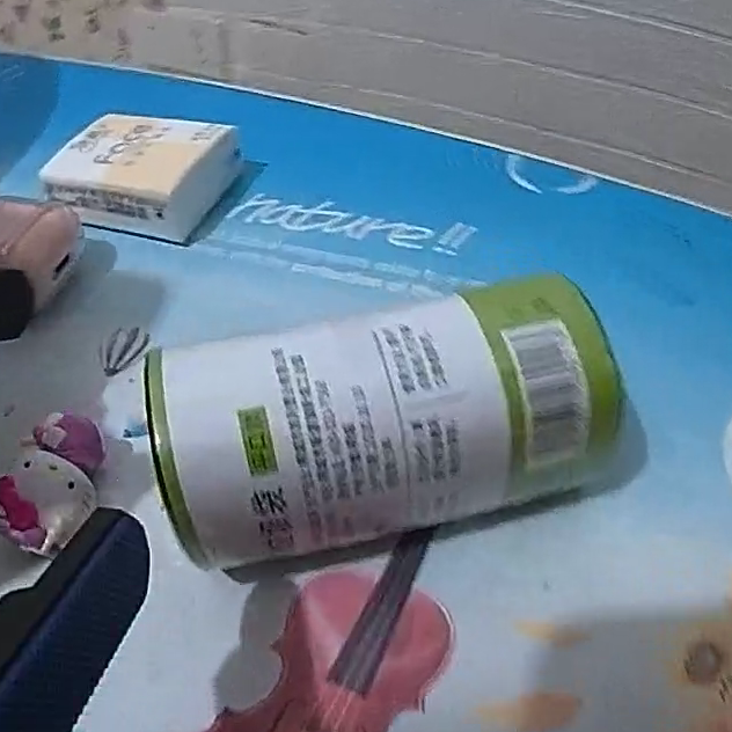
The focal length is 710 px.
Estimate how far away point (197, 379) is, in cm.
12.6
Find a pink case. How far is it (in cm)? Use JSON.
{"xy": [35, 239], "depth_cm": 19.0}
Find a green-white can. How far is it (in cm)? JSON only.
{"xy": [427, 411], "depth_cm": 13.2}
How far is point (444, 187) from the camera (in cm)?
25.5
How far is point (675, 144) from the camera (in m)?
0.68
